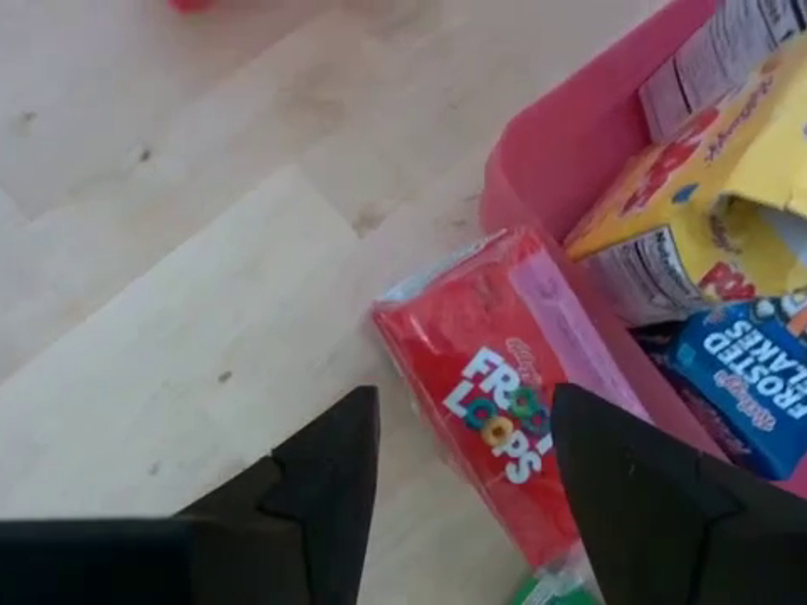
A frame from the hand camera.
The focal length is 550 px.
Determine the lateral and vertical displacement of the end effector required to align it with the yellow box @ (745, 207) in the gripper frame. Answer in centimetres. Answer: right: 7.4 centimetres, up: 3.3 centimetres
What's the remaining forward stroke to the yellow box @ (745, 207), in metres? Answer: 0.041 metres
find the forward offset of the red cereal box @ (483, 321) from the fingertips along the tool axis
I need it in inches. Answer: 1.2 inches
